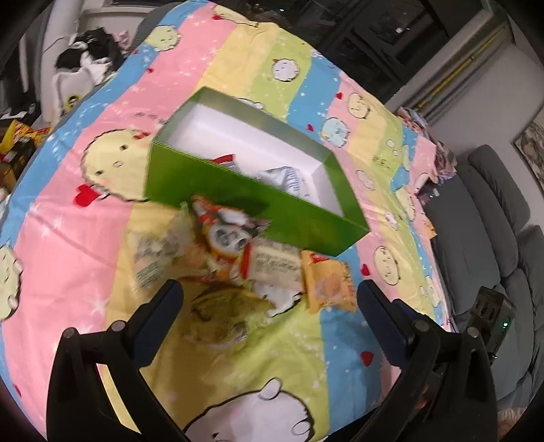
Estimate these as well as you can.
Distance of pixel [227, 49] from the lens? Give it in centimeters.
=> Approximately 36.9 centimeters
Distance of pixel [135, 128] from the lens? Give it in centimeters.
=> Approximately 23.6 centimeters
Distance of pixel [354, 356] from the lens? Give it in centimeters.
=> Approximately 23.3 centimeters
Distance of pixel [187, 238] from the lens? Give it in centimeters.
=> Approximately 16.2 centimeters
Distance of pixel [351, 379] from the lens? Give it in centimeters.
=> Approximately 20.8 centimeters
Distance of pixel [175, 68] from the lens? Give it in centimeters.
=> Approximately 33.6 centimeters
